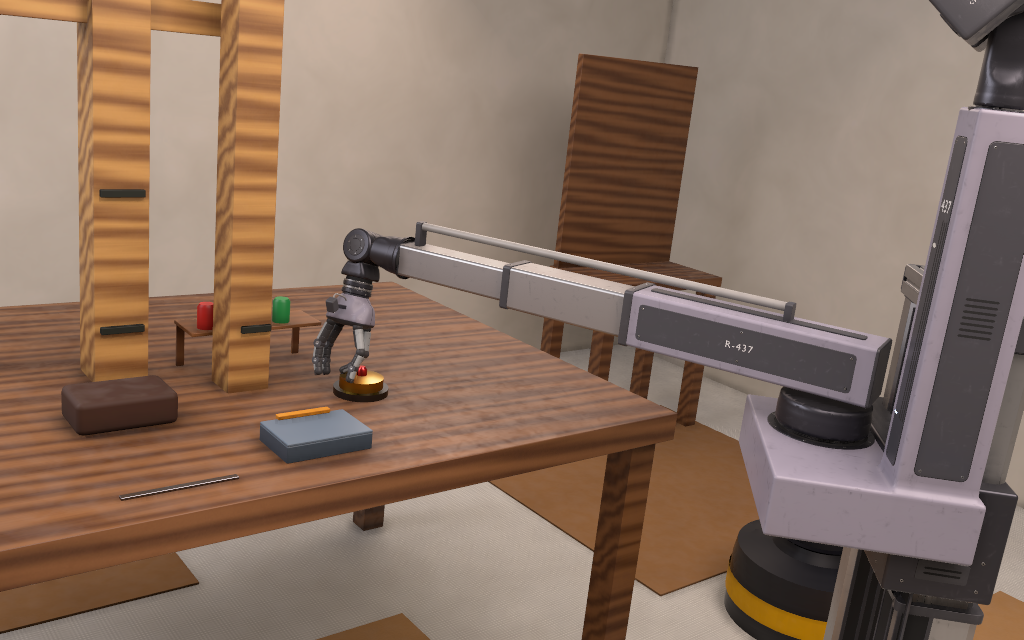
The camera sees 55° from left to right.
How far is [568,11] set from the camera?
176.05 inches

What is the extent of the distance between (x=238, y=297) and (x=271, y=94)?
0.38 metres

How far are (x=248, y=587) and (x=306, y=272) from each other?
167.4 centimetres

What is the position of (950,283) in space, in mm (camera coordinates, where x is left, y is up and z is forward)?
(-556, 46, 1235)

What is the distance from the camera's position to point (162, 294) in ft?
12.02

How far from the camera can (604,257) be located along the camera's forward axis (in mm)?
3982

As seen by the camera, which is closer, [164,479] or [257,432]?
[164,479]

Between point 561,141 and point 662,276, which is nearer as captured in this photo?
point 662,276

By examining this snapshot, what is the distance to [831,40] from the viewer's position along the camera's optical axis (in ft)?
13.70

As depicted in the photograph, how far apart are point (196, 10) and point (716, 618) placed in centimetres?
203.1

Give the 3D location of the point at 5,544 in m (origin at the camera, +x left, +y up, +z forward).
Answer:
(0.663, -0.294, 1.274)

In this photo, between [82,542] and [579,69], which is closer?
[82,542]

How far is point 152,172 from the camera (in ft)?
11.54

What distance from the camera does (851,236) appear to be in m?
4.17

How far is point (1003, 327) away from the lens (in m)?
1.24

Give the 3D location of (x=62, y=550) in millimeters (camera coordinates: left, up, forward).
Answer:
(604, -310, 1308)

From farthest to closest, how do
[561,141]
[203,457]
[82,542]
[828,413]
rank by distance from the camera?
[561,141] → [203,457] → [828,413] → [82,542]

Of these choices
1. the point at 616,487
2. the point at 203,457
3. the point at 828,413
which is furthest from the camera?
the point at 616,487

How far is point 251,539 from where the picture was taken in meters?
2.86

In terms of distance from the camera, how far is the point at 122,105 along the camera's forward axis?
1.75 m

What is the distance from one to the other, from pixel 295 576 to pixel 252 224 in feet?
4.10

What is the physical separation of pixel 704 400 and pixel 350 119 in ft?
6.68

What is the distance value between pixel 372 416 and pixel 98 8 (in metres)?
0.86
